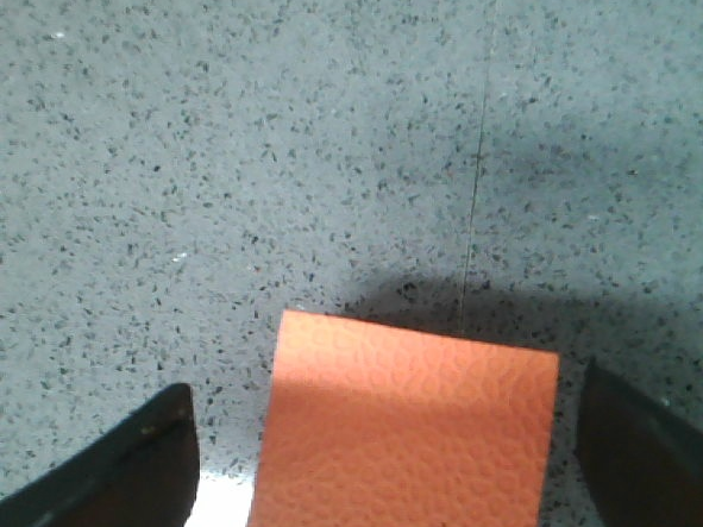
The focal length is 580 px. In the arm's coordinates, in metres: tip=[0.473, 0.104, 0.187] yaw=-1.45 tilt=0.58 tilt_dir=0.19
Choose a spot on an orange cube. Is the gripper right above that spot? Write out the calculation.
Orange cube: at (405, 444)
Where the gripper would land: (393, 417)
Error right in the image ≈ 0.002 m
Error up in the image ≈ -0.005 m
Image right, in the arm's axes = (cos(yaw), sin(yaw)) = (cos(-1.45), sin(-1.45)) = (0.121, -0.993)
Image up, in the arm's axes = (-sin(yaw), cos(yaw)) = (0.993, 0.121)
Move = error right × image right + error up × image up = 0.002 × (0.121, -0.993) + (-0.005) × (0.993, 0.121) = (-0.005, -0.003) m
Target = tip + move = (0.473, 0.104) + (-0.005, -0.003) = (0.468, 0.101) m
Distance to move = √((-0.005)² + (-0.003)²) = 0.006 m
Lined up (within 0.02 m)? 0.006 < 0.02, so yes
